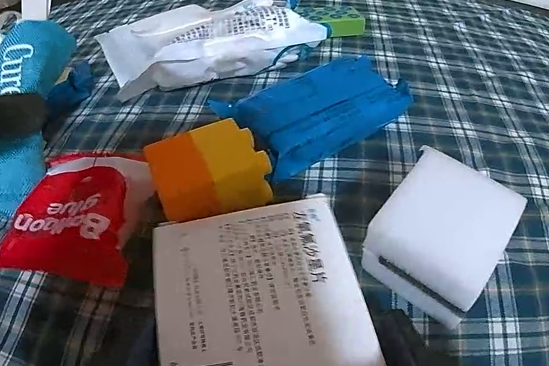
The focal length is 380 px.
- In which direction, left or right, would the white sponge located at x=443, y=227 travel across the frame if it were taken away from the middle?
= right
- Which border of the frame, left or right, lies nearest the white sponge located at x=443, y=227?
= right
